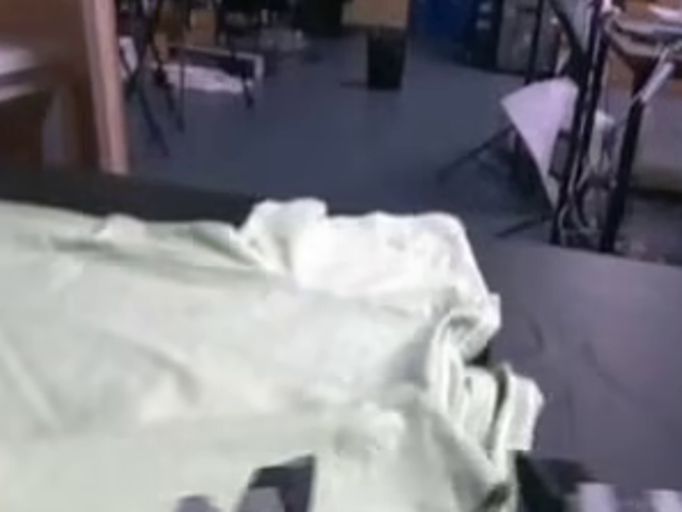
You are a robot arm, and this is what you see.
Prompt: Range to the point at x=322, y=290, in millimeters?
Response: 462mm

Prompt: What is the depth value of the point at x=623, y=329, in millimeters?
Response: 446mm

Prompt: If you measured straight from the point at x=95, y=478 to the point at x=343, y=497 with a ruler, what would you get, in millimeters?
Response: 91mm

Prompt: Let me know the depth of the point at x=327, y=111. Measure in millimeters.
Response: 4483mm

